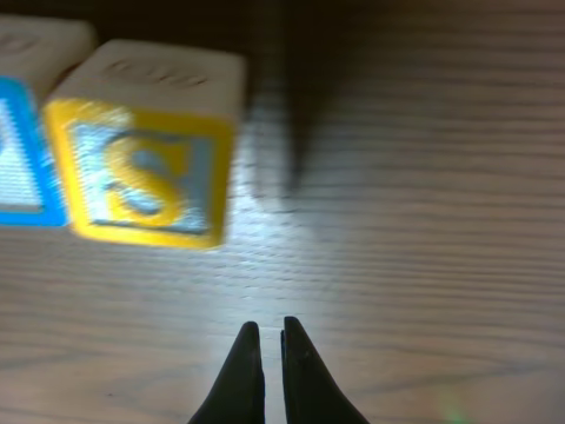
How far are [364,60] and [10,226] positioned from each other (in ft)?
0.367

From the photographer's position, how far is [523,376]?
0.179 meters

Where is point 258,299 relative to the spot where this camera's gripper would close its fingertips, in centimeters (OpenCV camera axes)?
(-0.3, -0.3, 4.3)

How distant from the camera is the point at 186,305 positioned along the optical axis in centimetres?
13.9

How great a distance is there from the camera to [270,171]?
4.03 inches

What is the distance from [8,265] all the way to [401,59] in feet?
0.441

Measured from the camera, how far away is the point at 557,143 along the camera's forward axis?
100 mm

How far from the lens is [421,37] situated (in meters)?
0.082

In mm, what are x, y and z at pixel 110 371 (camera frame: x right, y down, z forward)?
(-78, 73, 169)

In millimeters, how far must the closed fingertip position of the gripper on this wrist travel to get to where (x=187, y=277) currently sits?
45

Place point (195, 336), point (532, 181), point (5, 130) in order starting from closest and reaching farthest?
point (5, 130) → point (532, 181) → point (195, 336)

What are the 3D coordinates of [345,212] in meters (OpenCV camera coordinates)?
(0.018, 0.000, 0.112)

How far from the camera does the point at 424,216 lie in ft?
0.376

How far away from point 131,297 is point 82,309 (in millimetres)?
21

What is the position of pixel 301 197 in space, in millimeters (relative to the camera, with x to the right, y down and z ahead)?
(5, -4, 108)

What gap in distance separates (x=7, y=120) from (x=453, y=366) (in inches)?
7.28

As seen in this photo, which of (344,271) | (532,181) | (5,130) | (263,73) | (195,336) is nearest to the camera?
(5,130)

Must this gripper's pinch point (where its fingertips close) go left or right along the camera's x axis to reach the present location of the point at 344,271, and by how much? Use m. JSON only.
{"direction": "right", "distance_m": 0.026}

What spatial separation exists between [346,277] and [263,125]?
0.207 ft

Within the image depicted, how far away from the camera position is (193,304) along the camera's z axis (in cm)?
13.8

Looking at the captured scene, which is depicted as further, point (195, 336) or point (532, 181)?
point (195, 336)

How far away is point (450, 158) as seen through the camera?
0.334ft

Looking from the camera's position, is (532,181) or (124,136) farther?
(532,181)

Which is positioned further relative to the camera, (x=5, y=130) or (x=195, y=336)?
(x=195, y=336)

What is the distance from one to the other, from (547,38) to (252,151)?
6.9cm

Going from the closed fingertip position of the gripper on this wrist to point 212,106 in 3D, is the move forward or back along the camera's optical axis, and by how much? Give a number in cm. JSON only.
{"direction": "back", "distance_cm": 3.6}

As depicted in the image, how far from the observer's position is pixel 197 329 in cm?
14.8
